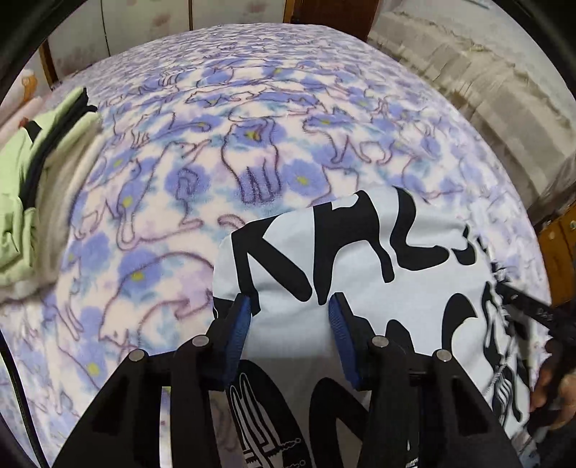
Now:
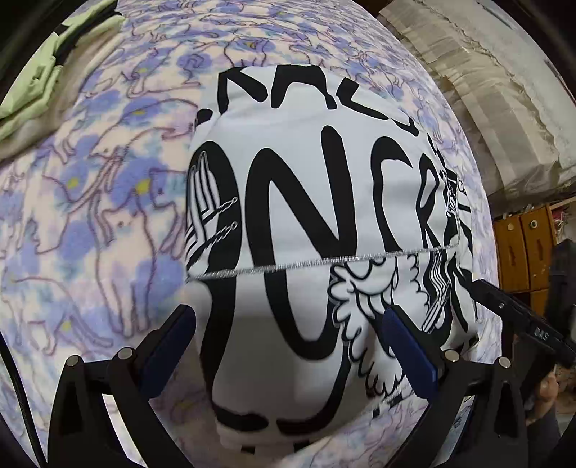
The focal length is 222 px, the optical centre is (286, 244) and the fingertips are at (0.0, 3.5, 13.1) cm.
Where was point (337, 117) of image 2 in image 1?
[399, 296]
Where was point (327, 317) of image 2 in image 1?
out of view
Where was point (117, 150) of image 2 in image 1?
[128, 337]
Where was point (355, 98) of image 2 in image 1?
[411, 238]
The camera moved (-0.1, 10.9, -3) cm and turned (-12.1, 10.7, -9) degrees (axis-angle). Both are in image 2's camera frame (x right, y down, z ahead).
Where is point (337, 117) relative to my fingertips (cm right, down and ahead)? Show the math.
Same point in image 1: (399, 296)
Lens distortion: too large to triangulate
Depth: about 15.5 cm
Right of the camera: about 4.1 cm
Down from the camera: about -10.3 cm
From the fingertips = (right, down, depth) - fingertips = (4.1, -10.3, 15.5) - (0.0, 3.5, 13.1) = (4.1, -13.8, 2.4) cm
Is that point where the fingertips would close? no
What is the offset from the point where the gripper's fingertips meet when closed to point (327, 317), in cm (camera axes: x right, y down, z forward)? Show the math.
Same point in image 1: out of view, so can't triangulate
Depth: about 12.6 cm
Right of the camera: about 2.4 cm
Down from the camera: about 4.3 cm
From the fingertips = (right, down, depth) - fingertips = (2.4, 4.3, 12.6) - (0.0, 3.5, 13.1) = (2.4, 0.8, -0.5) cm
Is that point where the fingertips would close? maybe
